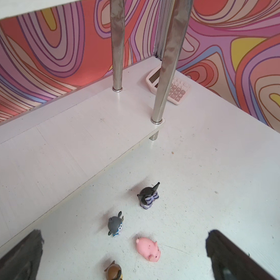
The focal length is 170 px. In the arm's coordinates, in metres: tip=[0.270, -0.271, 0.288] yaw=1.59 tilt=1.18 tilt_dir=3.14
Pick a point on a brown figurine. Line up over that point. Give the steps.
Brown figurine: pixel (113, 276)
Spot straight below the gripper: (116, 278)
Offset right in the picture ≈ -0.003 m
Offset up in the picture ≈ 0.004 m
Picture right, in the arm's axes = (cos(yaw), sin(yaw)) = (cos(1.59), sin(1.59)) = (-0.019, 1.000)
Picture up, in the arm's axes = (-sin(yaw), cos(yaw)) = (-1.000, -0.019)
Move = offset right * picture right + offset up * picture up = -0.003 * (-0.019, 1.000) + 0.004 * (-1.000, -0.019) = (-0.004, -0.003) m
Target = tip + move = (0.270, -0.271) + (-0.004, -0.003) = (0.266, -0.274) m
Length of the move = sqrt((-0.004)^2 + (-0.003)^2) = 0.005 m
Lined up already (within 0.02 m)? 0.005 < 0.02, so yes
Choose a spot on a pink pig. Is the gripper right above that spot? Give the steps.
Pink pig: pixel (148, 249)
Spot straight below the gripper: (116, 278)
Offset right in the picture ≈ 0.059 m
Offset up in the picture ≈ 0.042 m
Picture right, in the arm's axes = (cos(yaw), sin(yaw)) = (cos(1.59), sin(1.59)) = (-0.019, 1.000)
Picture up, in the arm's axes = (-sin(yaw), cos(yaw)) = (-1.000, -0.019)
Move = offset right * picture right + offset up * picture up = 0.059 * (-0.019, 1.000) + 0.042 * (-1.000, -0.019) = (-0.043, 0.058) m
Target = tip + move = (0.270, -0.271) + (-0.043, 0.058) = (0.227, -0.213) m
Length of the move = sqrt((-0.043)^2 + 0.058^2) = 0.072 m
Lined up (within 0.02 m)? 0.072 >= 0.02, so no
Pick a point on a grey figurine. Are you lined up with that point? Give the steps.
Grey figurine: pixel (115, 225)
Spot straight below the gripper: (116, 278)
Offset right in the picture ≈ -0.004 m
Offset up in the picture ≈ 0.075 m
Picture right, in the arm's axes = (cos(yaw), sin(yaw)) = (cos(1.59), sin(1.59)) = (-0.019, 1.000)
Picture up, in the arm's axes = (-sin(yaw), cos(yaw)) = (-1.000, -0.019)
Move = offset right * picture right + offset up * picture up = -0.004 * (-0.019, 1.000) + 0.075 * (-1.000, -0.019) = (-0.075, -0.005) m
Target = tip + move = (0.270, -0.271) + (-0.075, -0.005) = (0.195, -0.276) m
Length of the move = sqrt((-0.075)^2 + (-0.005)^2) = 0.075 m
Lined up (within 0.02 m)? 0.075 >= 0.02, so no
